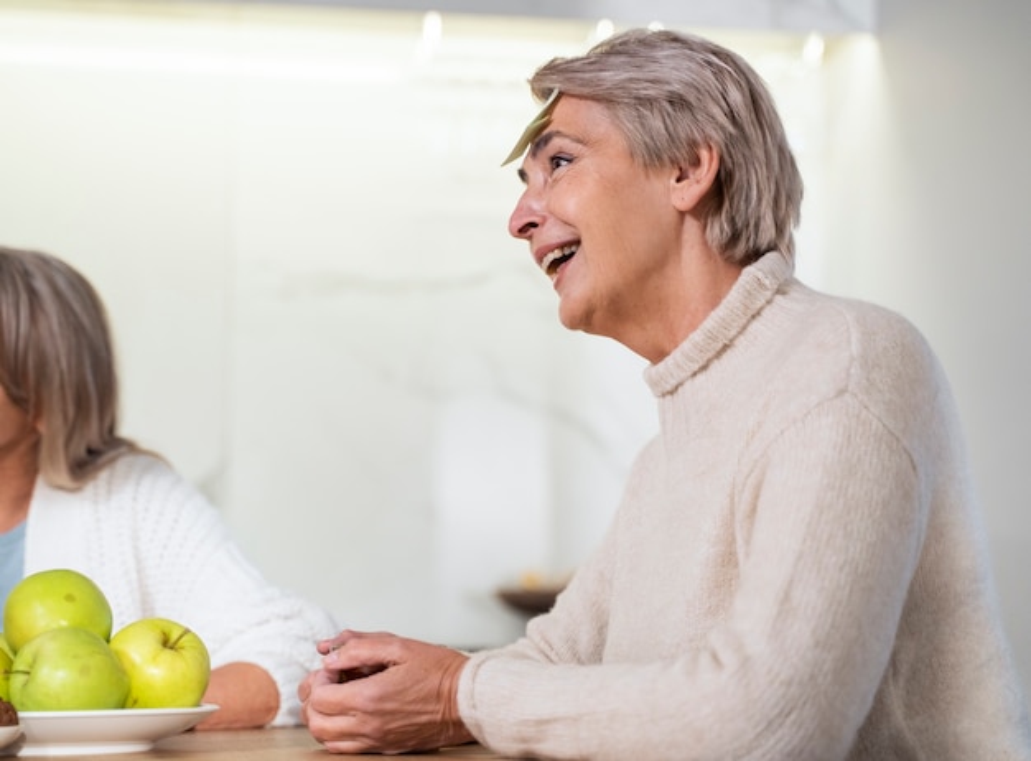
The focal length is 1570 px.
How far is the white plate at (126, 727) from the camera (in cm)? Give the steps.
Edges: (18, 718), (215, 711)
True size ~ 17.0 cm
Apparent size = sqrt((215 - 18)**2 + (718 - 711)**2) = 197 px
Distance from the camera = focal length * true size / apparent size = 1570 * 17.0 / 197 = 135.5 cm
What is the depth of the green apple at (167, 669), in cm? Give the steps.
Edges: (111, 649), (207, 649)
True size ~ 8.6 cm
Apparent size = 207 - 111 = 96 px
Distance from the camera = focal length * true size / apparent size = 1570 * 8.6 / 96 = 140.6 cm
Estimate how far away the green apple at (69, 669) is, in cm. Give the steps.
Edges: (8, 681), (128, 682)
True size ~ 10.2 cm
Apparent size = sqrt((128 - 8)**2 + (682 - 681)**2) = 120 px
Distance from the camera = focal length * true size / apparent size = 1570 * 10.2 / 120 = 133.4 cm
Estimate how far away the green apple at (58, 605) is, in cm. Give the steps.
Edges: (3, 611), (112, 611)
True size ~ 9.9 cm
Apparent size = 112 - 3 = 109 px
Distance from the camera = focal length * true size / apparent size = 1570 * 9.9 / 109 = 142.6 cm
